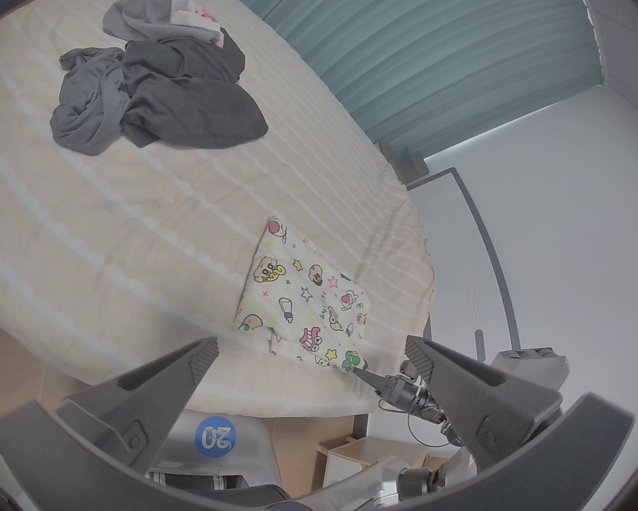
what depth is the spot at pixel (361,202) at
A. 162.1 centimetres
B. 73.9 centimetres
C. 355.3 centimetres
D. 33.7 centimetres
Answer: B.
how far away is the spot at pixel (161,101) from the camera in this shot
A. 37.9 centimetres
B. 17.7 centimetres
Answer: B.
Which is further off, the spot at pixel (416,194) or the spot at pixel (220,208)?
A. the spot at pixel (220,208)
B. the spot at pixel (416,194)
Answer: B.
Which sits further from the lens, the spot at pixel (359,143) or the spot at pixel (188,253)?
A. the spot at pixel (359,143)
B. the spot at pixel (188,253)
Answer: A.
Give me the range from the camera to the spot at pixel (353,141).
A. 59.5 centimetres
B. 92.4 centimetres
Answer: B.
how far away is the spot at pixel (359,143) from the spot at pixel (161,101)
A. 299.1 centimetres
B. 101.0 centimetres
C. 145.0 centimetres
D. 208.2 centimetres
Answer: B.
